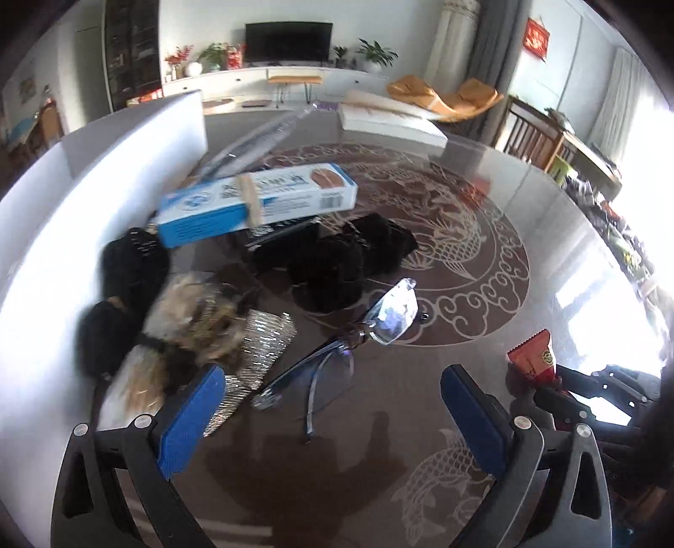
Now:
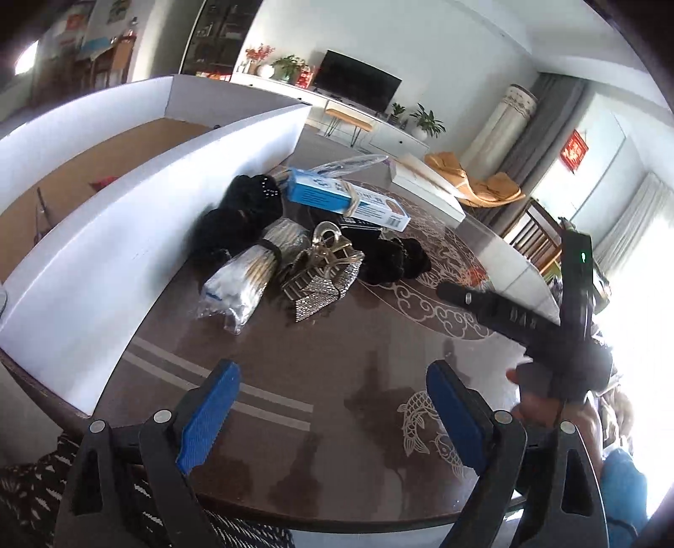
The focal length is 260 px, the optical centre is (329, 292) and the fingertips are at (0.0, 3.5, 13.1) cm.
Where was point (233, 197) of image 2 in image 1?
[105, 277]
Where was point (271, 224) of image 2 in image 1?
[157, 297]
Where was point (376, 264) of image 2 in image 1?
[315, 288]
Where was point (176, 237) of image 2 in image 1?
[65, 361]
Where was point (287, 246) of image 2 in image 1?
[175, 326]
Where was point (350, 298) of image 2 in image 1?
[292, 355]
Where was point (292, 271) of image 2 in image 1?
[190, 360]
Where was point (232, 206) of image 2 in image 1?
[104, 294]
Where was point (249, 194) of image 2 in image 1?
[118, 269]
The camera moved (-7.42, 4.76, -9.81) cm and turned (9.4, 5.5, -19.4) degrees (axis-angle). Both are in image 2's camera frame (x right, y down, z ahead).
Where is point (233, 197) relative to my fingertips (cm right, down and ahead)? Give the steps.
Same point in image 1: (105, 277)
Lens distortion: too large to triangulate
Depth by eye ≈ 22.4 cm
Right of the camera ≈ -9.2 cm
Down from the camera ≈ -9.1 cm
From the fingertips = (right, down, depth) − fingertips = (-9.2, -9.1, 22.4) − (0.0, 3.5, 13.1) = (-9.2, -12.6, 9.3) cm
Between the fingers? no
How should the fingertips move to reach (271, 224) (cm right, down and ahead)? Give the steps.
Same point in image 1: (157, 297)
Lens distortion: too large to triangulate
Depth by eye ≈ 23.5 cm
Right of the camera ≈ -5.5 cm
Down from the camera ≈ -6.5 cm
From the fingertips = (right, down, depth) − fingertips = (-5.5, -6.5, 23.5) − (0.0, 3.5, 13.1) = (-5.5, -10.0, 10.4) cm
Between the fingers? no
